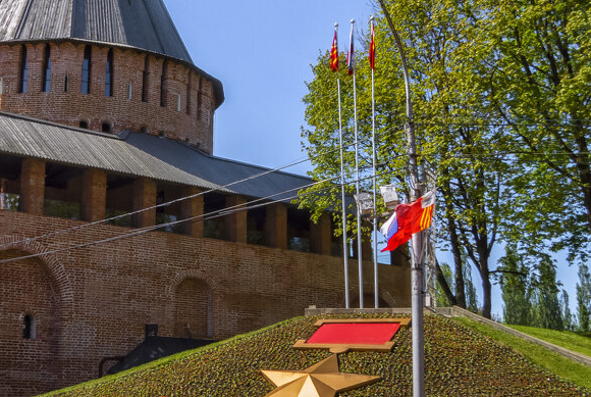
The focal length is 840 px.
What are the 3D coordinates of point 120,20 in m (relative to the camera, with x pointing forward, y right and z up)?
(35.45, -7.56, 7.69)

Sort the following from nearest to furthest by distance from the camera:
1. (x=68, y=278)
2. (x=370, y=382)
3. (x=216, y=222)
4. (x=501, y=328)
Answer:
(x=370, y=382) → (x=501, y=328) → (x=68, y=278) → (x=216, y=222)

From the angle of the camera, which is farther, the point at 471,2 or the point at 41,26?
the point at 41,26

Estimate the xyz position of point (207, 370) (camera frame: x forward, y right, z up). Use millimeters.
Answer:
(19476, -2046, -3938)

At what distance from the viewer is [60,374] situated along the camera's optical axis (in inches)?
1007

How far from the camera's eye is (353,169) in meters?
29.5

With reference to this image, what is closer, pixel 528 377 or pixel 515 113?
pixel 528 377

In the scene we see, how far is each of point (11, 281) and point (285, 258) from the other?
1164 cm

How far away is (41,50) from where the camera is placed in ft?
110

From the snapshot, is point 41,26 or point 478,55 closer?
point 478,55

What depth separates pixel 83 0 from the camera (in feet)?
116

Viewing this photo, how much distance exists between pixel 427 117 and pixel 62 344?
13078 millimetres

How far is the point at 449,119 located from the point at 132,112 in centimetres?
1448

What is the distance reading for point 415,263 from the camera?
1278cm

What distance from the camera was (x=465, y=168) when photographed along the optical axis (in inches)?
1042

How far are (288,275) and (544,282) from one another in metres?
9.41

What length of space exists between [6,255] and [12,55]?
38.9 feet

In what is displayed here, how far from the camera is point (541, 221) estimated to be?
26097mm

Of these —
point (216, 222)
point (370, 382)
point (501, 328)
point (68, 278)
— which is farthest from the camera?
point (216, 222)

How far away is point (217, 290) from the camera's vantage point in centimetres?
3047

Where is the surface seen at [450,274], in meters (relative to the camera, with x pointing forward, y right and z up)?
(47.48, 8.27, -4.02)

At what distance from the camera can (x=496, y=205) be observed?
26750mm

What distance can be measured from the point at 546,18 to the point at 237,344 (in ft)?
42.8
